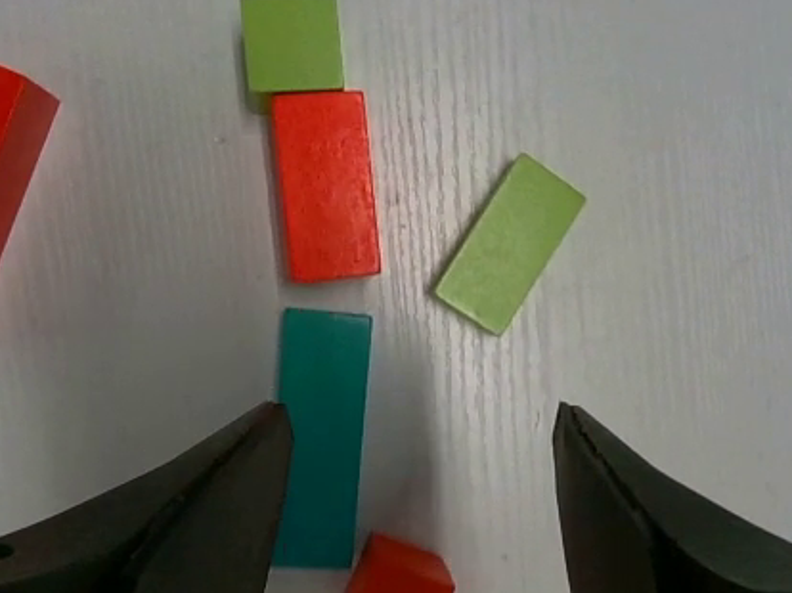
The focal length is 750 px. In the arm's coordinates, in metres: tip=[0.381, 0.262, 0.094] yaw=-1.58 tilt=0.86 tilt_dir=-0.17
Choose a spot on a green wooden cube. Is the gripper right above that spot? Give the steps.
Green wooden cube: at (291, 31)
Where the gripper would land: (382, 383)
Error right in the picture ≈ -0.026 m
Error up in the picture ≈ 0.096 m
Picture right, in the arm's axes = (cos(yaw), sin(yaw)) = (cos(-1.58), sin(-1.58)) = (-0.009, -1.000)
Picture up, in the arm's axes = (-sin(yaw), cos(yaw)) = (1.000, -0.009)
Move = error right · picture right + error up · picture up = -0.026 · (-0.009, -1.000) + 0.096 · (1.000, -0.009) = (0.096, 0.025) m
Goal = tip + move = (0.381, 0.262) + (0.096, 0.025) = (0.477, 0.287) m
Distance to move = √(0.096² + 0.025²) = 0.099 m
Lined up (within 0.02 m)? 0.099 ≥ 0.02, so no
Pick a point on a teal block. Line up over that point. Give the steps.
Teal block: at (326, 347)
Where the gripper would land: (382, 383)
Error right in the picture ≈ -0.017 m
Error up in the picture ≈ 0.012 m
Picture right, in the arm's axes = (cos(yaw), sin(yaw)) = (cos(-1.58), sin(-1.58)) = (-0.009, -1.000)
Picture up, in the arm's axes = (-sin(yaw), cos(yaw)) = (1.000, -0.009)
Move = error right · picture right + error up · picture up = -0.017 · (-0.009, -1.000) + 0.012 · (1.000, -0.009) = (0.012, 0.017) m
Goal = tip + move = (0.381, 0.262) + (0.012, 0.017) = (0.393, 0.279) m
Distance to move = √(0.012² + 0.017²) = 0.021 m
Lined up already (within 0.02 m)? 0.021 ≥ 0.02, so no
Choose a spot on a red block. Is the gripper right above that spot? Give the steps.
Red block: at (322, 142)
Where the gripper would land: (382, 383)
Error right in the picture ≈ -0.019 m
Error up in the picture ≈ 0.068 m
Picture right, in the arm's axes = (cos(yaw), sin(yaw)) = (cos(-1.58), sin(-1.58)) = (-0.009, -1.000)
Picture up, in the arm's axes = (-sin(yaw), cos(yaw)) = (1.000, -0.009)
Move = error right · picture right + error up · picture up = -0.019 · (-0.009, -1.000) + 0.068 · (1.000, -0.009) = (0.068, 0.018) m
Goal = tip + move = (0.381, 0.262) + (0.068, 0.018) = (0.449, 0.280) m
Distance to move = √(0.068² + 0.018²) = 0.070 m
Lined up (within 0.02 m)? 0.070 ≥ 0.02, so no
